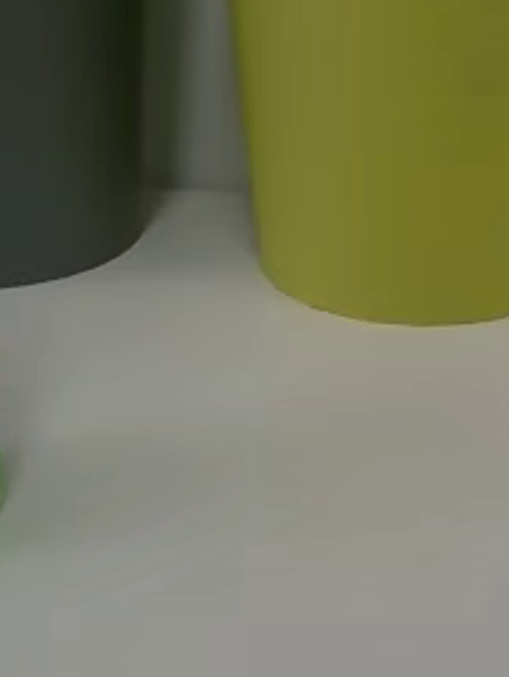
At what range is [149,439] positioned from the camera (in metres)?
0.386

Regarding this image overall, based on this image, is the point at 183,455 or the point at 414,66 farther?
the point at 414,66

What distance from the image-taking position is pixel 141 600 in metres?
0.303

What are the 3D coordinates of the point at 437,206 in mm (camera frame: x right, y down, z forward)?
(79, -56, 442)

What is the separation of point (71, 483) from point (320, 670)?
0.412ft

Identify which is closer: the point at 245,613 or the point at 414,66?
the point at 245,613

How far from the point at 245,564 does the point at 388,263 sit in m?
0.187

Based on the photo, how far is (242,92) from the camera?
19.02 inches

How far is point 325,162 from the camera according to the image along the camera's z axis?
0.450 meters

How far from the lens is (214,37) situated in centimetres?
59.7

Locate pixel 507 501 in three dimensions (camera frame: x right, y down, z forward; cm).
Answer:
(8.8, 5.7, 34.3)

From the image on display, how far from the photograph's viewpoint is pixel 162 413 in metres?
0.402

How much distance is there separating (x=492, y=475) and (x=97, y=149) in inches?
10.43

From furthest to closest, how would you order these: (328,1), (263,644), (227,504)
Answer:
(328,1) → (227,504) → (263,644)

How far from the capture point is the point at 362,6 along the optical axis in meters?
0.408

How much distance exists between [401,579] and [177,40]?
0.390 m

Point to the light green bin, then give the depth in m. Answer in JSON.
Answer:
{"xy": [432, 6], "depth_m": 0.402}

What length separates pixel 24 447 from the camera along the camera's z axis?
0.382m
